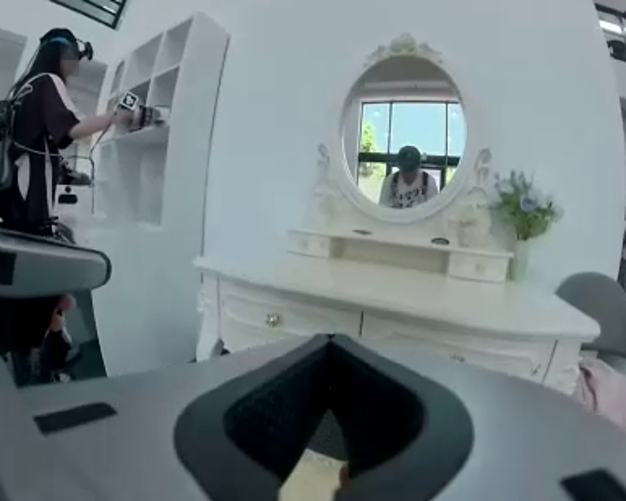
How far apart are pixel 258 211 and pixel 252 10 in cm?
115.3

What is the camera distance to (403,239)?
2.629 ft

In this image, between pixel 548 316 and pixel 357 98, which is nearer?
pixel 548 316

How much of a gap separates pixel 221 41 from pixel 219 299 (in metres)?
1.341

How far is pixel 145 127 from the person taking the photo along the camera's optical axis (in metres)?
1.046

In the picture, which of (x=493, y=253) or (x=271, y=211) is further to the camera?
(x=271, y=211)

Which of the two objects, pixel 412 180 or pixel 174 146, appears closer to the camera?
pixel 412 180

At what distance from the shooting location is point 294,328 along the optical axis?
588mm

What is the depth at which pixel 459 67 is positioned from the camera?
2.106 ft

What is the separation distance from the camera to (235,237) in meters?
1.167

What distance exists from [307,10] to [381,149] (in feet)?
2.669

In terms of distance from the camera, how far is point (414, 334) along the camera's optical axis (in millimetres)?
473

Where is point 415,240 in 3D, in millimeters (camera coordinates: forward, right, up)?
(784, 343, 27)

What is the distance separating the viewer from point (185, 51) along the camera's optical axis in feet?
2.962

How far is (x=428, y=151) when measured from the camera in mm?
769

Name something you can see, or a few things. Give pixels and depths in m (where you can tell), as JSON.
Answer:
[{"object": "small potted plant", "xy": [521, 206], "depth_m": 0.523}, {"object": "oval mirror", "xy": [406, 135]}]

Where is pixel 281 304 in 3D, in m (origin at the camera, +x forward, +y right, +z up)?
(0.585, -0.075, -0.127)

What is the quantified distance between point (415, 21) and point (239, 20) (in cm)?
100.5
